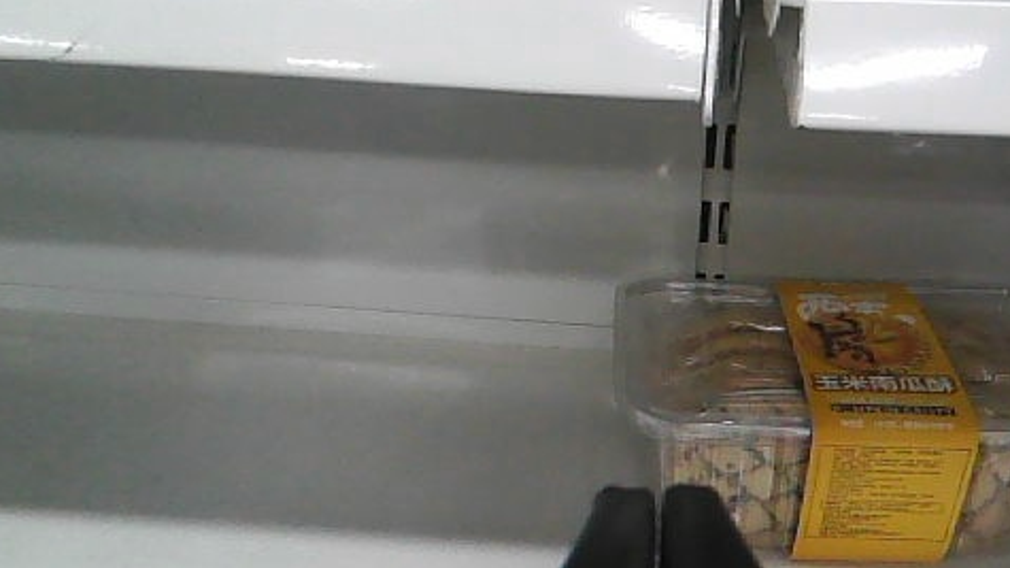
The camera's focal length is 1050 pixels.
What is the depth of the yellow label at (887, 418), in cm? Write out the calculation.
Physical size ≈ 7.2 cm
Endpoints: (813, 424), (974, 413)
Apparent size = √((974 − 813)² + (424 − 413)²) = 161 px
Distance = focal length × physical size / apparent size = 1050 × 7.2 / 161 = 47.0 cm
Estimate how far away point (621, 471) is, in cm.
57.4
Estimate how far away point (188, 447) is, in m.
0.579
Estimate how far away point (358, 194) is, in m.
0.665
